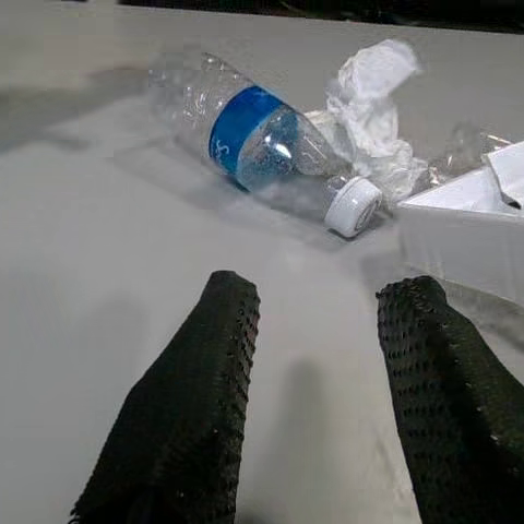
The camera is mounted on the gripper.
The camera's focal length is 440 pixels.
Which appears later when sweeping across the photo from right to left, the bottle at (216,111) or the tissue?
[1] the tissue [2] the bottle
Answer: [2]
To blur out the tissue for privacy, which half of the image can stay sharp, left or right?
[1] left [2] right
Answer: [1]
